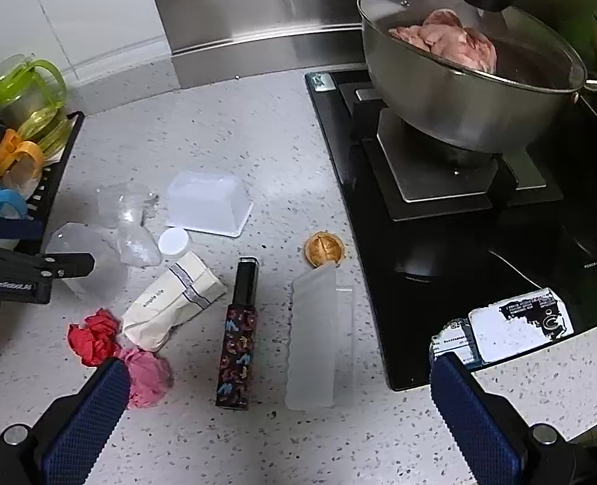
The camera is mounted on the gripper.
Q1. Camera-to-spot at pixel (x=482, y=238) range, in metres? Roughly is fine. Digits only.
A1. 0.32

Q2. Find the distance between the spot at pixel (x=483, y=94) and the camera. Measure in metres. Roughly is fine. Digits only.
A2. 0.22

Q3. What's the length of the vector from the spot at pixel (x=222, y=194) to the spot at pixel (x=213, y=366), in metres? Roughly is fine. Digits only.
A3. 0.15

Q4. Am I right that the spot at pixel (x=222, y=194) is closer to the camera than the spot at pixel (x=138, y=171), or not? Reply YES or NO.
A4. YES

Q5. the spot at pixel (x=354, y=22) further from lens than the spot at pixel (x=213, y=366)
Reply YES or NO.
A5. YES

